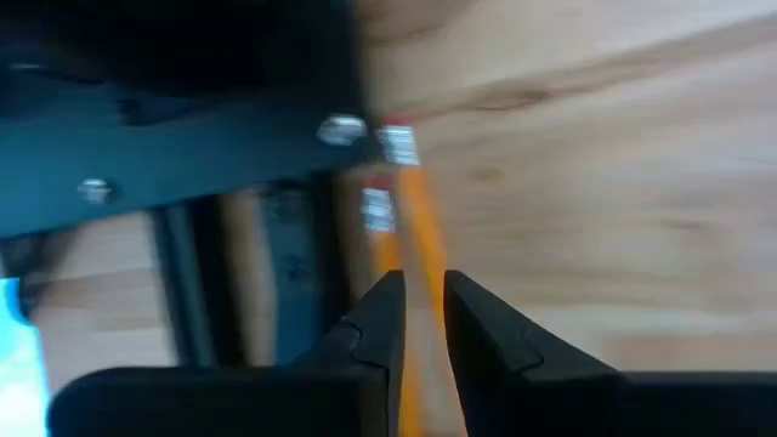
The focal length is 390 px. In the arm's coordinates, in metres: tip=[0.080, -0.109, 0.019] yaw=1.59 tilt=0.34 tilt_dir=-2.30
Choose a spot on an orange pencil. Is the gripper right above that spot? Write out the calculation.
Orange pencil: pixel (415, 231)
Going straight down, the gripper lands at: (449, 255)
Gap right in the picture ≈ -0.014 m
Gap up in the picture ≈ 0.009 m
Picture right, in the arm's axes = (cos(yaw), sin(yaw)) = (cos(1.59), sin(1.59)) = (-0.019, 1.000)
Picture up, in the arm's axes = (-sin(yaw), cos(yaw)) = (-1.000, -0.019)
Move = gap right × picture right + gap up × picture up = -0.014 × (-0.019, 1.000) + 0.009 × (-1.000, -0.019) = (-0.009, -0.014) m
New position = tip + move = (0.080, -0.109) + (-0.009, -0.014) = (0.071, -0.123) m
Length of the move = √((-0.009)² + (-0.014)²) = 0.017 m
Lined up (within 0.02 m)? 0.017 < 0.02, so yes
